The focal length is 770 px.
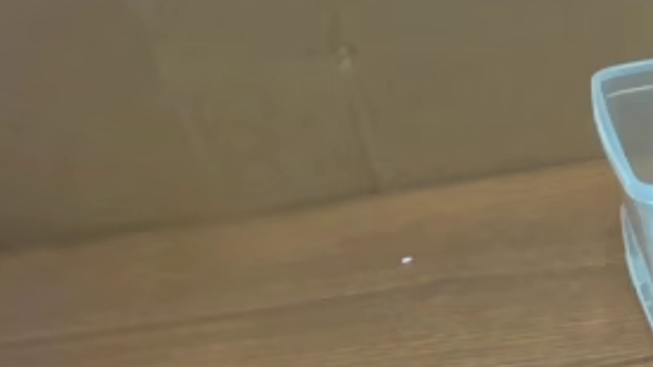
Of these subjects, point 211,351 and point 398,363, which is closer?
point 398,363

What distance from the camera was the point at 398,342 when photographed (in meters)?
0.453

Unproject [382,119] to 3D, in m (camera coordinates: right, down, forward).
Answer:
(0.048, -0.052, 0.632)

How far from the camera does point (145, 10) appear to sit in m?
0.637

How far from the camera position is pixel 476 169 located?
2.074 ft

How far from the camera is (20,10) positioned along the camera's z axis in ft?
2.174

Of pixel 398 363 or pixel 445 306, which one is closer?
pixel 398 363

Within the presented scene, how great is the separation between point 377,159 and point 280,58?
11.4 cm

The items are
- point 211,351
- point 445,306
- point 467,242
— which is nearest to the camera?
point 445,306

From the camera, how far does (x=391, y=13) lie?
0.591 m

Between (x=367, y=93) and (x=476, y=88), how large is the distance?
88mm

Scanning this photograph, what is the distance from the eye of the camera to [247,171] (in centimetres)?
68.2

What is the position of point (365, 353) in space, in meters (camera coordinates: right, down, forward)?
(0.024, 0.100, 0.453)

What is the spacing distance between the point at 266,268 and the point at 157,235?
6.27 inches

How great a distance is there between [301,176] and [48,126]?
21.9cm

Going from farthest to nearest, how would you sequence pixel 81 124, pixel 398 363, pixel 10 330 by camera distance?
1. pixel 81 124
2. pixel 10 330
3. pixel 398 363

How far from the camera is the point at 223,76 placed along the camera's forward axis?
647mm

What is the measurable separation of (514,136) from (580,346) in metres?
0.251

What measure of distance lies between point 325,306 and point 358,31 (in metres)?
0.219

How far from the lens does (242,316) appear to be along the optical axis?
53.5 cm

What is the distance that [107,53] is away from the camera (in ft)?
2.172

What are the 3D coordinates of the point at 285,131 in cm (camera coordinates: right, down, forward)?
(-3.1, -4.3, 65.6)

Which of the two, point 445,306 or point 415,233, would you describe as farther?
point 415,233
